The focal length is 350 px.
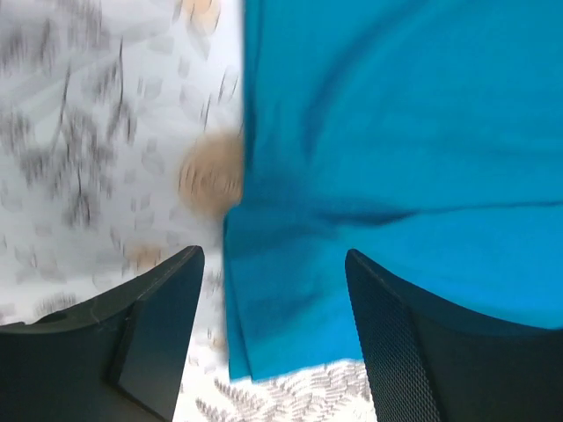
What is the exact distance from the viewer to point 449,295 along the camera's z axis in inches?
8.42

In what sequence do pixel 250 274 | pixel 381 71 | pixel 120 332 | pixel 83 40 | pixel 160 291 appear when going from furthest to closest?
1. pixel 250 274
2. pixel 381 71
3. pixel 83 40
4. pixel 160 291
5. pixel 120 332

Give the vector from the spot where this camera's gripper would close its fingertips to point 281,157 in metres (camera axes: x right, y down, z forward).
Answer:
(0.005, -0.043, 0.002)

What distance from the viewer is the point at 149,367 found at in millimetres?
91

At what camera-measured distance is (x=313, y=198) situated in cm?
16.1

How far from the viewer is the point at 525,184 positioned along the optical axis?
194mm

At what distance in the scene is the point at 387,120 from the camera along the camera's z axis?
0.512 feet

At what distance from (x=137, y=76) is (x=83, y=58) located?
0.061 ft

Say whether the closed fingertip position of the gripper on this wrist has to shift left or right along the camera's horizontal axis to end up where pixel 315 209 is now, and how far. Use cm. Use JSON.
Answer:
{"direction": "right", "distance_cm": 2.1}

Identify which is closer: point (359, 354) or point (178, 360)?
point (178, 360)

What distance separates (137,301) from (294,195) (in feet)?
0.294

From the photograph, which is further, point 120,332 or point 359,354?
point 359,354

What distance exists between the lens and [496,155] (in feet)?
0.587

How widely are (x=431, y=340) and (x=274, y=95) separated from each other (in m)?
0.108

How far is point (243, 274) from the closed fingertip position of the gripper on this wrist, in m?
0.028

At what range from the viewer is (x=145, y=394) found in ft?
0.287

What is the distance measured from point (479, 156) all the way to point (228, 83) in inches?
5.25

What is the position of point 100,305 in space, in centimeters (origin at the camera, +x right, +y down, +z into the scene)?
(-4.2, 2.2, 8.3)

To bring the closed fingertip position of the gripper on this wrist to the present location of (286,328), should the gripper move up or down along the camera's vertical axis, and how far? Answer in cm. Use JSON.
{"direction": "down", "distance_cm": 4.5}

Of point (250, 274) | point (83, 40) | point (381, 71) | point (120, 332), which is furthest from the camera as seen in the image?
point (250, 274)

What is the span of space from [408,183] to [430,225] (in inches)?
1.21

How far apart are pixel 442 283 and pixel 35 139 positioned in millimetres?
218

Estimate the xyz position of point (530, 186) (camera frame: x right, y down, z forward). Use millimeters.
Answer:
(147, -16, 196)

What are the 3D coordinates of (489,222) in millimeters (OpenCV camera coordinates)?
(125, 5, 199)

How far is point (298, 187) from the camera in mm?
158

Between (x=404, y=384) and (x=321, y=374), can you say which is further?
(x=321, y=374)

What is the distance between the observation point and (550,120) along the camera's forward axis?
0.177 meters
